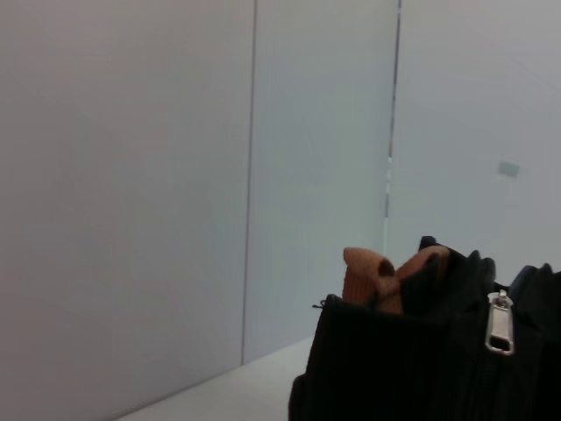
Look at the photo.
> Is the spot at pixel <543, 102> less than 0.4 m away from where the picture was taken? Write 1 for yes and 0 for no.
0
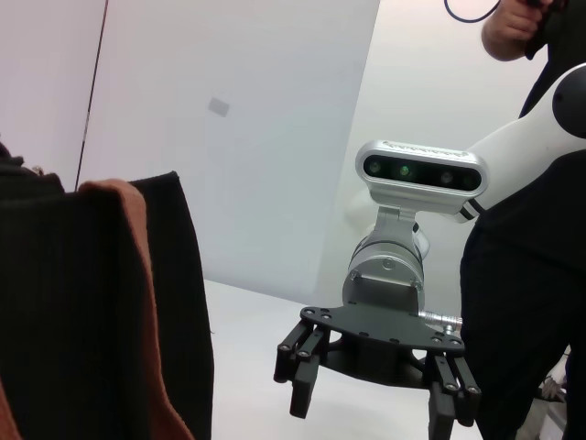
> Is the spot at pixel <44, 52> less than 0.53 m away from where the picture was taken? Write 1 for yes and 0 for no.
0
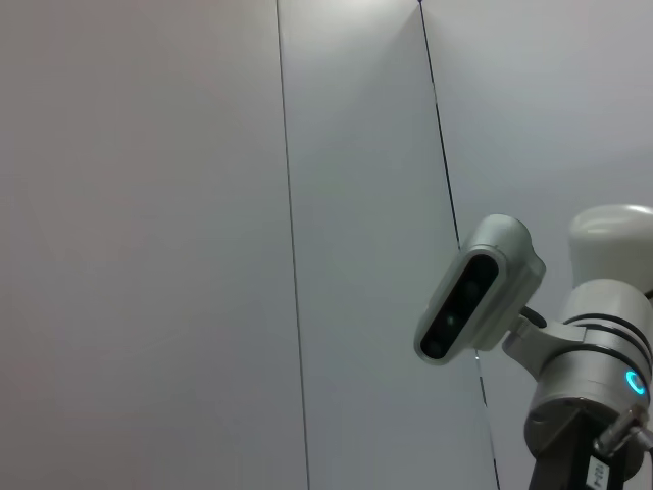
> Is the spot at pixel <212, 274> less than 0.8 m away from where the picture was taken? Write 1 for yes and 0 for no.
1
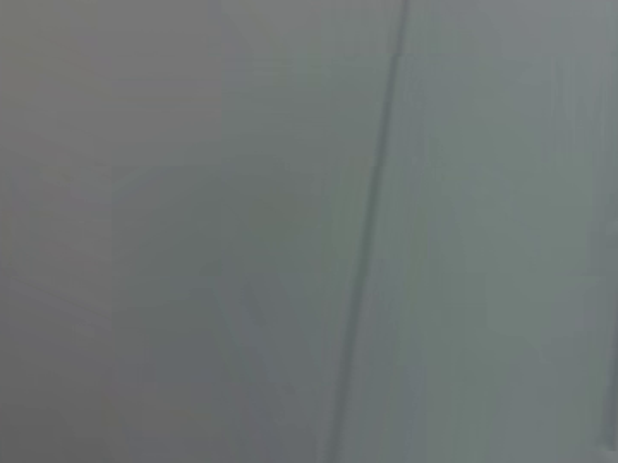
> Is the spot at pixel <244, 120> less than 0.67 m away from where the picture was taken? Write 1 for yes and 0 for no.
1
